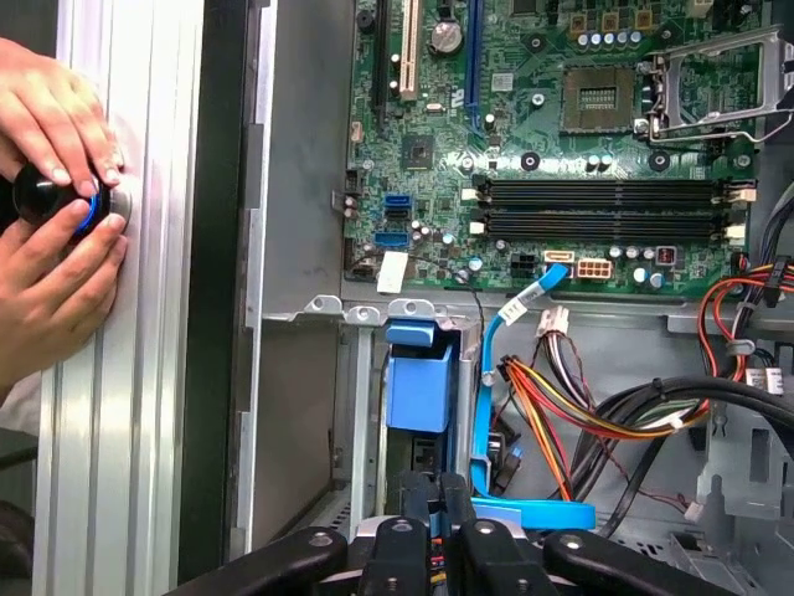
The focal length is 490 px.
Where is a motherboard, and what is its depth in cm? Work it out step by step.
Location: (519, 145)
Edge pixels: (350, 136), (755, 151)
Size in the image = sqrt((755 - 350)**2 + (151 - 136)**2) = 405 px
Actual size ~ 24.3 cm
Depth = focal length * actual size / size in the image = 490 * 24.3 / 405 = 29.4 cm
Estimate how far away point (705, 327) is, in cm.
27.4
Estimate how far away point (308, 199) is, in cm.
28.4
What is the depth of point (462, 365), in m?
0.187
